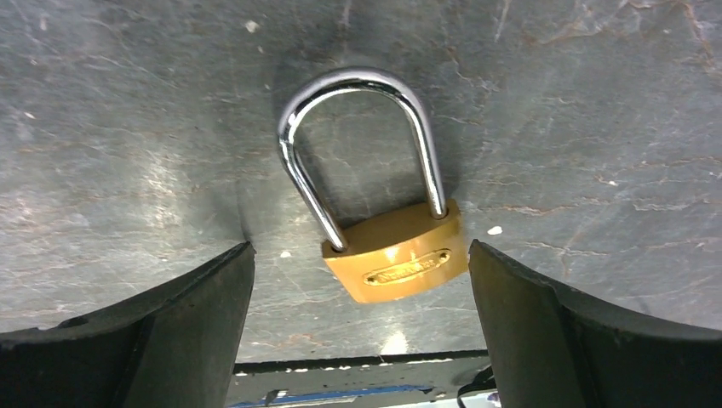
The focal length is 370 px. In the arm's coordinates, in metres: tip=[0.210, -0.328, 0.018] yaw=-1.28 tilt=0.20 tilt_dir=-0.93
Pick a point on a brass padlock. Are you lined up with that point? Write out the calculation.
Brass padlock: at (392, 257)
Spot straight below the gripper: (361, 250)
Offset right in the picture ≈ 0.010 m
Offset up in the picture ≈ 0.001 m
Picture right, in the arm's axes = (cos(yaw), sin(yaw)) = (cos(-1.28), sin(-1.28)) = (0.287, -0.958)
Picture up, in the arm's axes = (-sin(yaw), cos(yaw)) = (0.958, 0.287)
Move = offset right * picture right + offset up * picture up = 0.010 * (0.287, -0.958) + 0.001 * (0.958, 0.287) = (0.004, -0.009) m
Target = tip + move = (0.210, -0.328) + (0.004, -0.009) = (0.214, -0.337) m
Length of the move = sqrt(0.004^2 + (-0.009)^2) = 0.010 m
Lined up (within 0.02 m)? 0.010 < 0.02, so yes
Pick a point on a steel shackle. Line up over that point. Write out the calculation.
Steel shackle: at (346, 80)
Spot straight below the gripper: (361, 250)
Offset right in the picture ≈ -0.003 m
Offset up in the picture ≈ 0.072 m
Picture right, in the arm's axes = (cos(yaw), sin(yaw)) = (cos(-1.28), sin(-1.28)) = (0.287, -0.958)
Picture up, in the arm's axes = (-sin(yaw), cos(yaw)) = (0.958, 0.287)
Move = offset right * picture right + offset up * picture up = -0.003 * (0.287, -0.958) + 0.072 * (0.958, 0.287) = (0.068, 0.024) m
Target = tip + move = (0.210, -0.328) + (0.068, 0.024) = (0.278, -0.304) m
Length of the move = sqrt(0.068^2 + 0.024^2) = 0.072 m
Lined up before moving (within 0.02 m)? 0.072 >= 0.02, so no
